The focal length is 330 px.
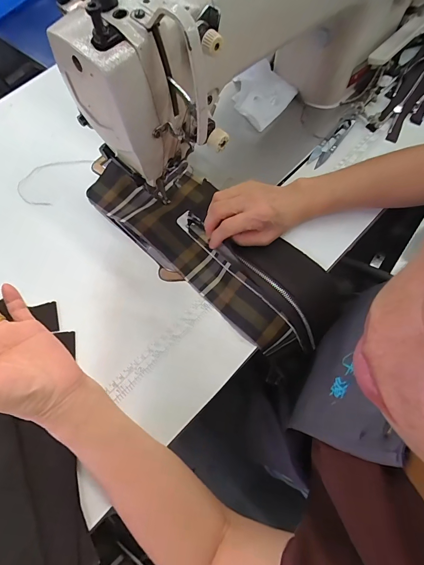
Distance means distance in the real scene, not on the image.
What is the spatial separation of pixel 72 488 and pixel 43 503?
0.088 ft

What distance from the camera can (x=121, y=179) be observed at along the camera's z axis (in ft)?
1.407

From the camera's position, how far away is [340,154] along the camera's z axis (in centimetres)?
45.6

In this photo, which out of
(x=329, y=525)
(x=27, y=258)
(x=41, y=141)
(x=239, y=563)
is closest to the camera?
(x=329, y=525)

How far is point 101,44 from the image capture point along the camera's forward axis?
21.3 centimetres

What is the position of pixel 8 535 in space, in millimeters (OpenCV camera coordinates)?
(-183, 227, 292)

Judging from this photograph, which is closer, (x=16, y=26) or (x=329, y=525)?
(x=329, y=525)

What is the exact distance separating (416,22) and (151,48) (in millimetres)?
436

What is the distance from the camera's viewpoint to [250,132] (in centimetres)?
46.9

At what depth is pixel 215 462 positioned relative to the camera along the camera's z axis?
3.169ft

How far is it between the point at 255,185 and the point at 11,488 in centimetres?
39.9

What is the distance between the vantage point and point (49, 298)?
383mm

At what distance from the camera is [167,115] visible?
267 mm

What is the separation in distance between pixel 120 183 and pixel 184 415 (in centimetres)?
29.7

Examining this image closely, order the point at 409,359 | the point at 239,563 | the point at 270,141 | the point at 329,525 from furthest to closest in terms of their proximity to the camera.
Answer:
the point at 270,141 > the point at 239,563 > the point at 329,525 > the point at 409,359

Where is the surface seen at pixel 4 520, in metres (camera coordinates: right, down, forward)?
(-0.189, 0.217, 0.296)

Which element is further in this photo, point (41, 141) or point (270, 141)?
point (41, 141)

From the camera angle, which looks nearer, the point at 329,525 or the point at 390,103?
the point at 329,525

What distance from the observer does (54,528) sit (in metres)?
0.307

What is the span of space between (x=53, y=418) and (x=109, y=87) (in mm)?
251

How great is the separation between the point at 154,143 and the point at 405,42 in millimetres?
418

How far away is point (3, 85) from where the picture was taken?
108.9 cm

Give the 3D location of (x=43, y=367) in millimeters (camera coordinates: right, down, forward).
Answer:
(-141, 71, 272)
